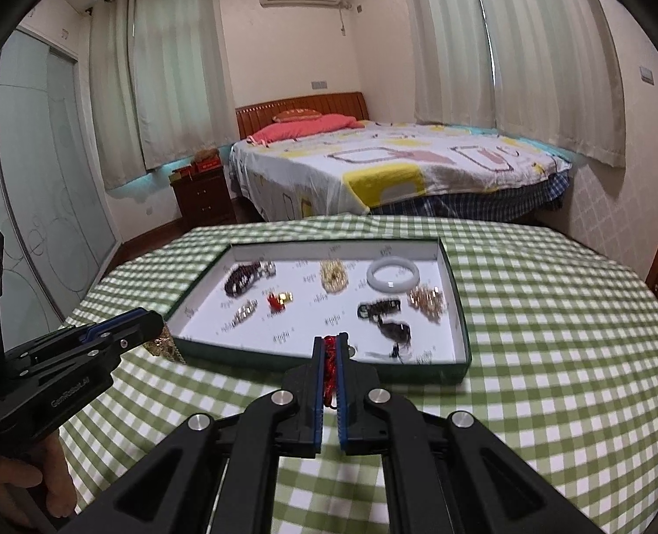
Is it the case that the spot at pixel [104, 358] is closer to the camera than the spot at pixel [435, 226]?
Options: No | Yes
Yes

Which is further into the scene, the spot at pixel [438, 366] or the spot at pixel [281, 81]?
Options: the spot at pixel [438, 366] | the spot at pixel [281, 81]
the spot at pixel [281, 81]

What is the depth value of the spot at pixel [299, 122]?
Options: 93.0 cm | 200.7 cm
200.7 cm

Can you tell me whether the spot at pixel [306, 63] or the spot at pixel [360, 339] is closer to the camera?
Options: the spot at pixel [360, 339] | the spot at pixel [306, 63]
the spot at pixel [360, 339]

Measure the spot at pixel [306, 63] to the spot at pixel [281, 81], straight line.
Options: 63.4 cm | 34.7 cm
34.7 cm

